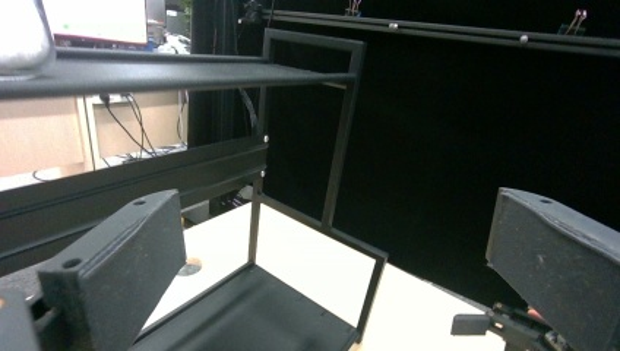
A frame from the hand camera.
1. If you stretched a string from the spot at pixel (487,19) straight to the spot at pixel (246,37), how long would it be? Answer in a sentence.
From the spot at pixel (487,19) to the spot at pixel (246,37) it is 88.6 cm.
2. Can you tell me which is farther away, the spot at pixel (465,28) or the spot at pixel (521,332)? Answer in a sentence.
Of the spot at pixel (465,28) and the spot at pixel (521,332), the one farther from the camera is the spot at pixel (465,28).
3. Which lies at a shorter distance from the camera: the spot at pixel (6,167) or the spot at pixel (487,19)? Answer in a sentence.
Looking at the spot at pixel (6,167) and the spot at pixel (487,19), what sits nearer the lens is the spot at pixel (487,19).
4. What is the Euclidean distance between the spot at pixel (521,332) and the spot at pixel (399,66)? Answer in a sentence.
As the crow flies, the spot at pixel (521,332) to the spot at pixel (399,66) is 90.9 cm.
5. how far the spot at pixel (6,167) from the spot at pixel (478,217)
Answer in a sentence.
The straight-line distance between the spot at pixel (6,167) and the spot at pixel (478,217) is 172.6 cm.
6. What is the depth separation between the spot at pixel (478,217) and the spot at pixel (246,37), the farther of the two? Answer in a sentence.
The distance from the camera to the spot at pixel (246,37) minus the distance to the spot at pixel (478,217) comes out to 34.9 cm.
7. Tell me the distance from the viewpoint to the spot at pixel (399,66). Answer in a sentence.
The spot at pixel (399,66) is at a depth of 105.2 cm.
